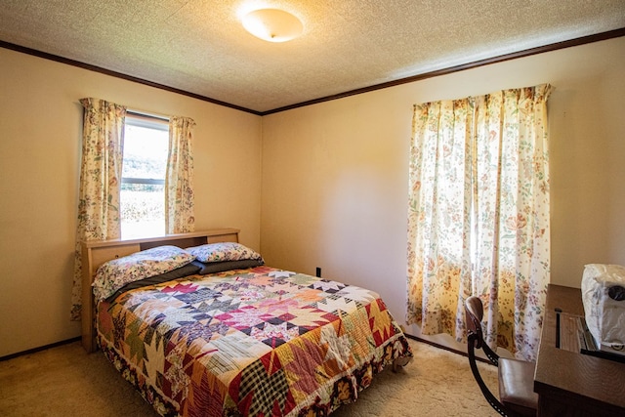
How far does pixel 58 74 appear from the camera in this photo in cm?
258

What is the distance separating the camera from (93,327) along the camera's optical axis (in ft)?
8.28

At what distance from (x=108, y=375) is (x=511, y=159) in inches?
136

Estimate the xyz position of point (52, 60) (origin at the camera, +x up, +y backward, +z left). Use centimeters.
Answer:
(126, -254, 220)

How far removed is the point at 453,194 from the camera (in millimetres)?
2619

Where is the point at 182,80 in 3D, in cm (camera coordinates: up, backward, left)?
(131, -309, 134)

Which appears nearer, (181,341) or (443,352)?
(181,341)

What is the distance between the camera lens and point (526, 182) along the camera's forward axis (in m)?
2.26

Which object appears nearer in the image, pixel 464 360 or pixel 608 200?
pixel 608 200

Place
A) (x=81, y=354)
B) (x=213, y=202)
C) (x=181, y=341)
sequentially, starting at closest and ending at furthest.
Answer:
(x=181, y=341)
(x=81, y=354)
(x=213, y=202)

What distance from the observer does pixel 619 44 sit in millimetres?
2027

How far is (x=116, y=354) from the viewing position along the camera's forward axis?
2098 millimetres

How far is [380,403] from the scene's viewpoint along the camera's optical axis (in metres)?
1.97

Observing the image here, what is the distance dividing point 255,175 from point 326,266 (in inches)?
65.0

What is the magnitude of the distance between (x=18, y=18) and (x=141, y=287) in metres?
2.02

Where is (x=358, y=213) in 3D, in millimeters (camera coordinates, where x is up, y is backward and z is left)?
(-53, -3291, -508)

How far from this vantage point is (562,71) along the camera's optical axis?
2201mm

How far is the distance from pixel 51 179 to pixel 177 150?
110 cm

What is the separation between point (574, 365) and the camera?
1072 millimetres

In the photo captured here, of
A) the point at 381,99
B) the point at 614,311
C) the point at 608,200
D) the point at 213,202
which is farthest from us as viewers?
the point at 213,202

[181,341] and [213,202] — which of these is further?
[213,202]

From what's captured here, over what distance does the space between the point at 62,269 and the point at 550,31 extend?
4263 mm

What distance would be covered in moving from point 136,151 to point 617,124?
4.05m
